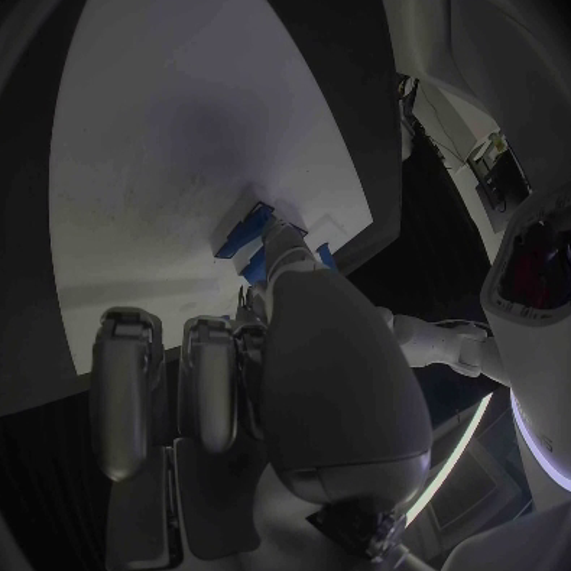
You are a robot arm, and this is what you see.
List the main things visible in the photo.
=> robot hand, pale surface, blue items, white robot body parts, light strip
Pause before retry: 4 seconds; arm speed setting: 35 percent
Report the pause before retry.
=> 4 seconds
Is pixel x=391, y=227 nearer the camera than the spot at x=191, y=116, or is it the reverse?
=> the spot at x=191, y=116
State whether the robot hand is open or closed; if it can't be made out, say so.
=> can't tell for certain
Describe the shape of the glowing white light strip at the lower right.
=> a thin curved arc
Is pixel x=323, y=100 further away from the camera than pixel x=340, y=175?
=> no
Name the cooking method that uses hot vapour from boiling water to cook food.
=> steaming
